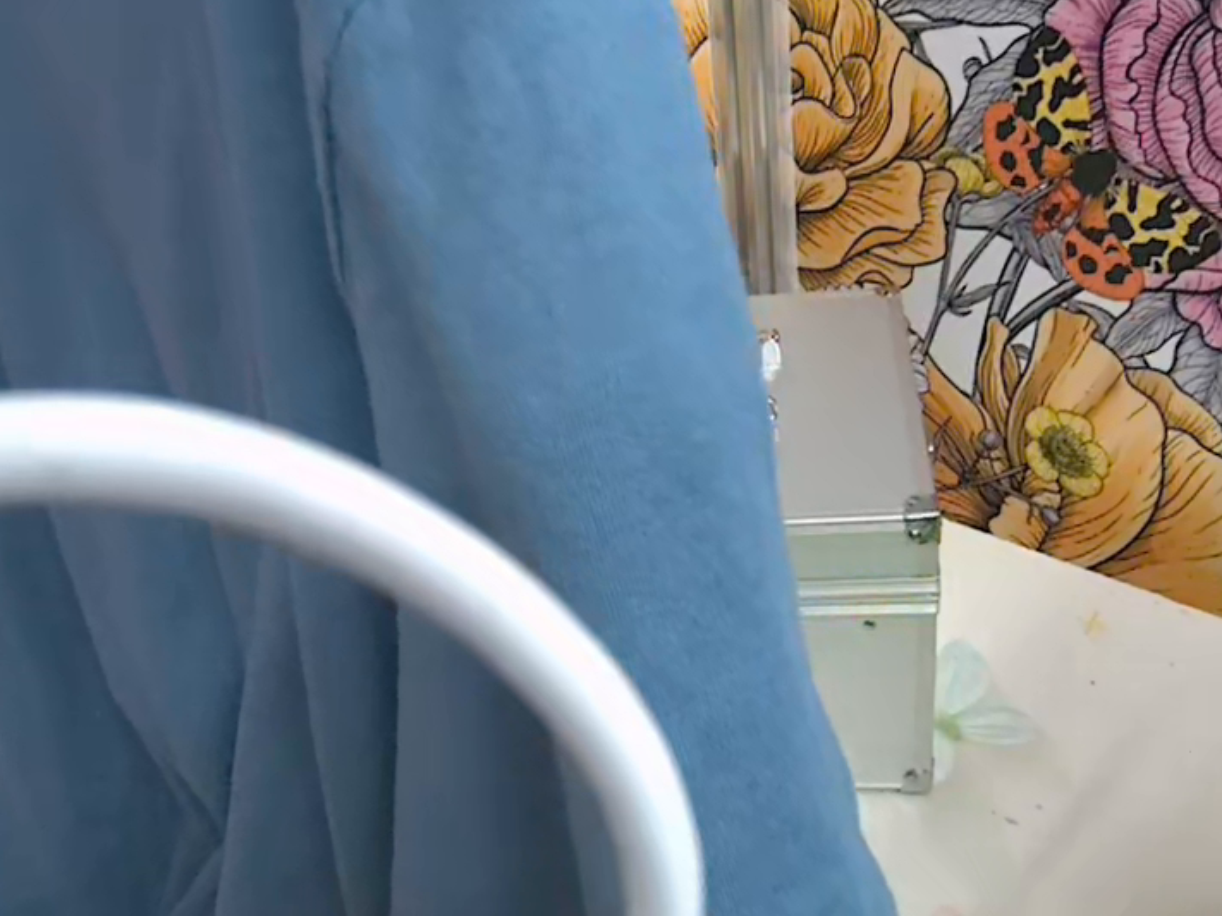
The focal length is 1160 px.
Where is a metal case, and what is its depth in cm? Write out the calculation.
Pixel: (836, 339)
Edges: (824, 295), (906, 790)
Apparent span = sqrt((906 - 824)^2 + (790 - 295)^2) = 502 px
True span ≈ 28.1 cm
Depth = focal length * true span / apparent span = 1160 * 28.1 / 502 = 64.9 cm
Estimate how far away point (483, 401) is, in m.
0.145
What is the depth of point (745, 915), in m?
0.167
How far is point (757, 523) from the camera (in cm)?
16.0
